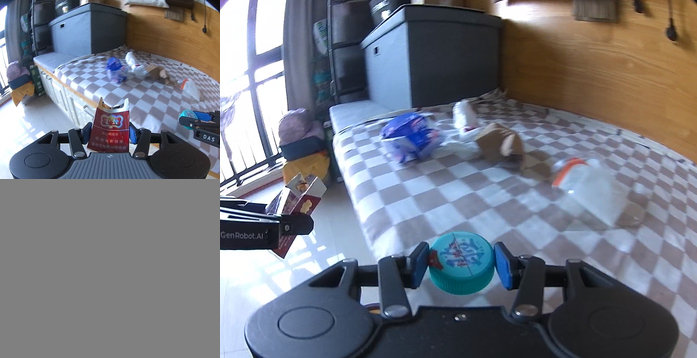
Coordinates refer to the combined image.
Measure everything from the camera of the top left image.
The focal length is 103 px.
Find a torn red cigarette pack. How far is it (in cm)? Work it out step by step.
Position in the image: (110, 128)
Edge pixels: (92, 124), (129, 125)
Size in the image = √((129 - 92)² + (125 - 124)²) = 37 px
True size ≈ 4.6 cm
Depth = focal length · true size / size in the image = 103 · 4.6 / 37 = 12.8 cm
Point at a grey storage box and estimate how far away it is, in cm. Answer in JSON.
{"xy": [87, 28], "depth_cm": 47.3}
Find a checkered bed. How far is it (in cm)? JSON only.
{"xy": [151, 99], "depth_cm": 28.1}
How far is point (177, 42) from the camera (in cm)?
49.4
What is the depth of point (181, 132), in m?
0.19
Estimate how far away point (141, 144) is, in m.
0.07
